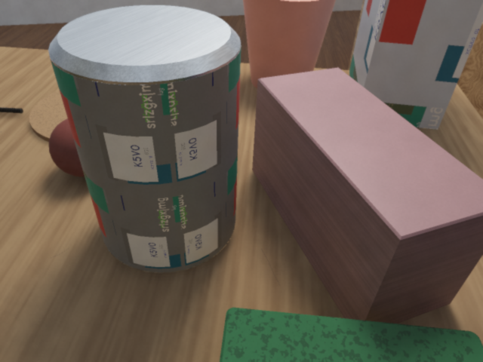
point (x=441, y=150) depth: 17 cm.
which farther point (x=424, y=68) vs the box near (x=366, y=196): Point (x=424, y=68).
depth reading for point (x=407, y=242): 13 cm.
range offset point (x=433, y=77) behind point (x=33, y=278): 9 cm.
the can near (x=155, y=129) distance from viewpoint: 14 cm.
